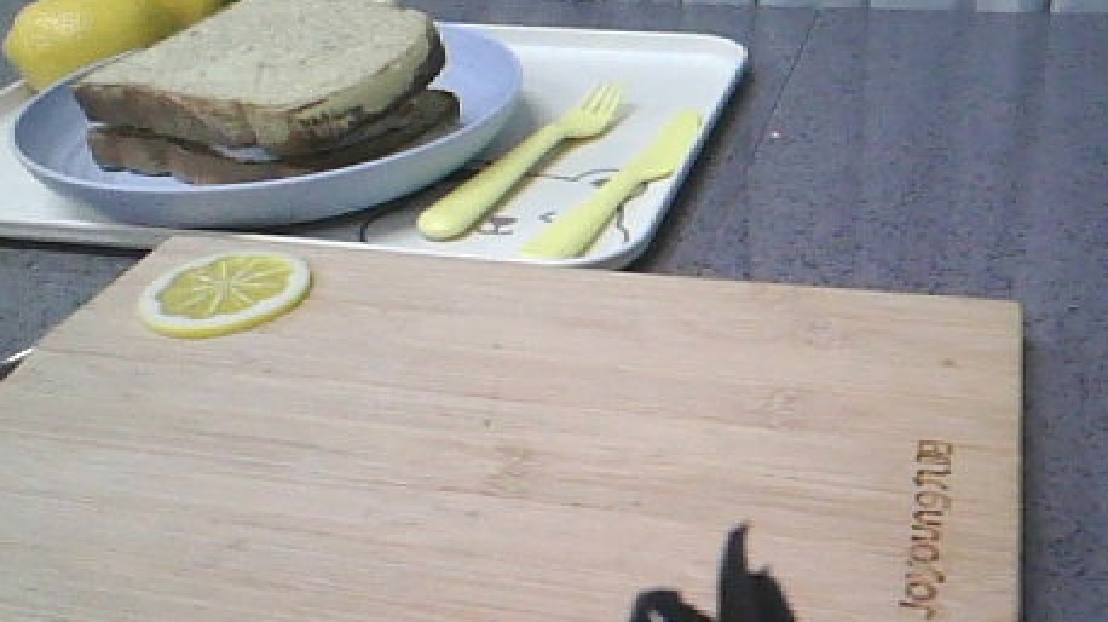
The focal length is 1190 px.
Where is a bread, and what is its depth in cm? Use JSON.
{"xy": [279, 73], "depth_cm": 49.3}
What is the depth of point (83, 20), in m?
0.62
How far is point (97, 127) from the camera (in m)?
0.53
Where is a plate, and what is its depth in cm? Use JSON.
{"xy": [485, 73], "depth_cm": 62.3}
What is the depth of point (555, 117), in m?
0.59
